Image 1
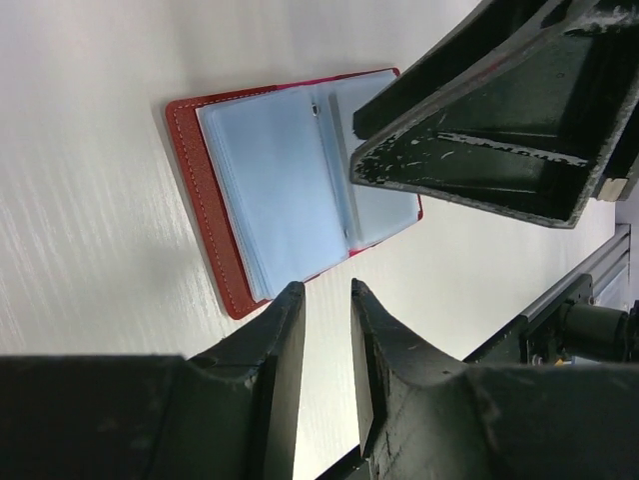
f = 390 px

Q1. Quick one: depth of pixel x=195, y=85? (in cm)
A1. 17.2 cm

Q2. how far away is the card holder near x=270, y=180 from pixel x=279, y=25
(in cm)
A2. 7.9 cm

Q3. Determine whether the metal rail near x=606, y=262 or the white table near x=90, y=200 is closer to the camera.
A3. the white table

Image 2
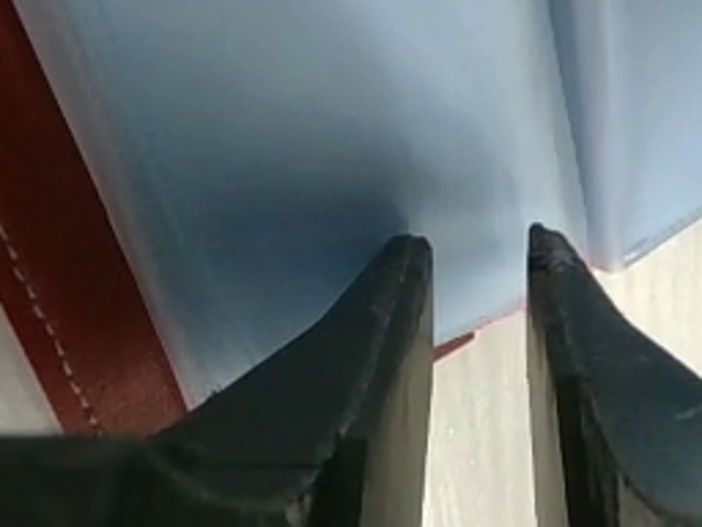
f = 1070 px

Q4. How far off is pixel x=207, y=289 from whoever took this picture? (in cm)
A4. 13.1 cm

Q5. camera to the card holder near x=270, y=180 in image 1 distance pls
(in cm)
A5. 19.3 cm

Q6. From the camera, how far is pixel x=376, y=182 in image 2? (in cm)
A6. 13.7 cm

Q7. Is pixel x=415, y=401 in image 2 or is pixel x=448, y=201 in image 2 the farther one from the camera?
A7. pixel x=448, y=201 in image 2

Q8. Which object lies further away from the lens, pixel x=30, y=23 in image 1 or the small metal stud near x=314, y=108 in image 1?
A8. the small metal stud near x=314, y=108 in image 1

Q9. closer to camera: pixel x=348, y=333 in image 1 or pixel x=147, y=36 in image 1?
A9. pixel x=147, y=36 in image 1

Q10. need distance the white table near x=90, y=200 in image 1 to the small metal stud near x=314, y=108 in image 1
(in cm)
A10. 11.5 cm

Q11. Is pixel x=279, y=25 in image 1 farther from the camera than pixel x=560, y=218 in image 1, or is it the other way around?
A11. pixel x=279, y=25 in image 1

